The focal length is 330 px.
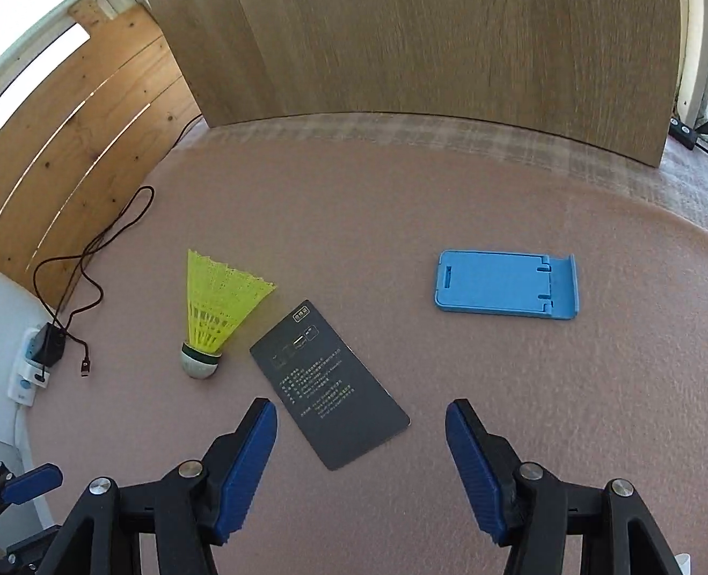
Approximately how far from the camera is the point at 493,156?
0.22 m

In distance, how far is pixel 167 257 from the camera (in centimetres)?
29.6

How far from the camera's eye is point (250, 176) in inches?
12.15

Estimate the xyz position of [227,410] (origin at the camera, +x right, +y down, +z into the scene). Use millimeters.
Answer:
(-81, 77, 188)

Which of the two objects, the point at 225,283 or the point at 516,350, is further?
the point at 225,283

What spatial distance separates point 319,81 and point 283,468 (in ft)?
1.11

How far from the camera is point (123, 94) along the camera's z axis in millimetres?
363

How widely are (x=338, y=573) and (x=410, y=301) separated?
153 millimetres

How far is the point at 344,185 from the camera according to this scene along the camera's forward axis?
250mm

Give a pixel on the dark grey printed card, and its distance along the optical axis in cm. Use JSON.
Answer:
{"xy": [329, 383], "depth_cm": 17.4}

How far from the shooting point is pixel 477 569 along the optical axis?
101 mm

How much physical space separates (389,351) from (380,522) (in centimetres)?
8.9

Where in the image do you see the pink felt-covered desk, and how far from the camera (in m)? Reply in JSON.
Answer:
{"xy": [519, 204], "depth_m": 0.189}

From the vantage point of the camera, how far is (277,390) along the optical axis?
7.18 inches

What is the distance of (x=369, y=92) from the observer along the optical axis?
0.28 m

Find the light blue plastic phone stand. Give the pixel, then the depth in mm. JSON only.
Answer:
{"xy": [506, 285], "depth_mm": 162}

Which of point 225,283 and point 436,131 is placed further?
point 436,131

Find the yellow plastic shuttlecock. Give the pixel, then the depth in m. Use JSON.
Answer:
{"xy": [213, 317], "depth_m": 0.188}

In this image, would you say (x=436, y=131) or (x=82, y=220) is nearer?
(x=436, y=131)

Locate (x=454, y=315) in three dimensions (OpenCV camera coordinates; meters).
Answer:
(0.053, 0.014, 0.169)

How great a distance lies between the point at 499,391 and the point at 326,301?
0.369 feet
